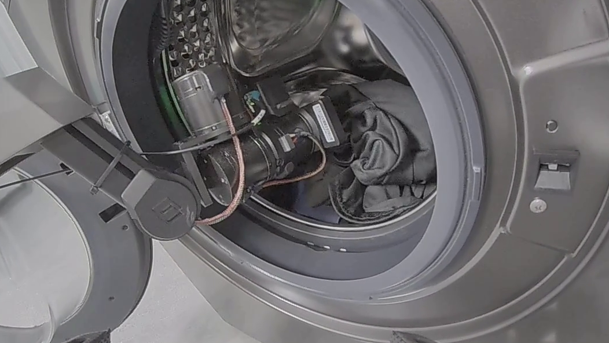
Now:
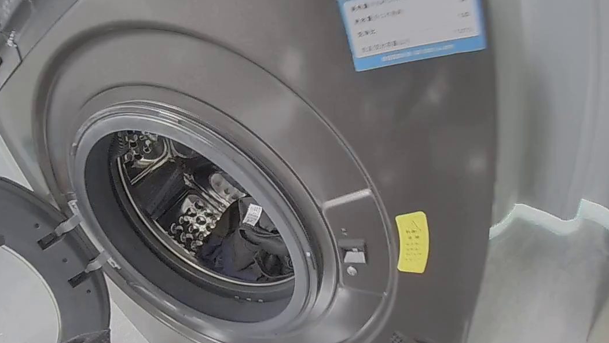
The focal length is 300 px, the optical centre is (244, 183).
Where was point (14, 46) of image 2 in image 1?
out of view
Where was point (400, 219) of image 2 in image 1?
out of view
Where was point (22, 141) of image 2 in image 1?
[43, 41]
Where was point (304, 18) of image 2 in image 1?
out of view
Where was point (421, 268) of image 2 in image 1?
out of view
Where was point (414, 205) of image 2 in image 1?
out of view
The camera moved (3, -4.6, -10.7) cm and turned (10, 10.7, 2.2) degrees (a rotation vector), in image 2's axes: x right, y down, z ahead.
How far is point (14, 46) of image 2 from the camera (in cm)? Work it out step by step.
In image 1: out of view, so can't triangulate
Depth by eye ≈ 25.5 cm
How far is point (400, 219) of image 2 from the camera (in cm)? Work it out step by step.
In image 1: out of view, so can't triangulate
Depth by eye ≈ 18.5 cm
